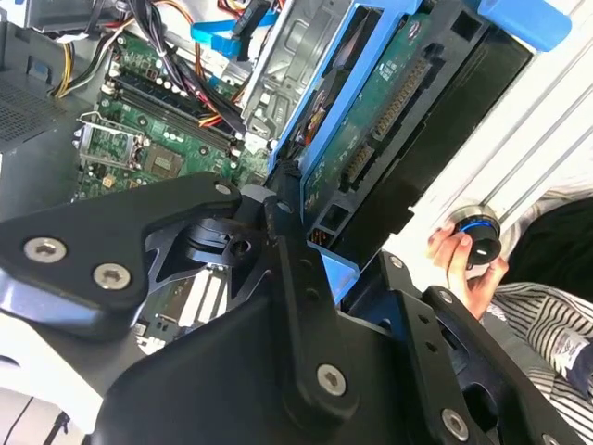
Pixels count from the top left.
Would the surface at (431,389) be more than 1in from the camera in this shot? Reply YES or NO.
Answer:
YES
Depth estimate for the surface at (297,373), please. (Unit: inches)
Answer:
2.4in.
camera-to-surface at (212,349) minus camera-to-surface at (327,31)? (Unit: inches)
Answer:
I'd say -7.2in.
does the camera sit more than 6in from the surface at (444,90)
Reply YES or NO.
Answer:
NO
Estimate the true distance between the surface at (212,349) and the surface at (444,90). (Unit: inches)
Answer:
Around 3.4in.
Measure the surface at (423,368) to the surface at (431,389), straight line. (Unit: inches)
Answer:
Around 0.2in, point to point.
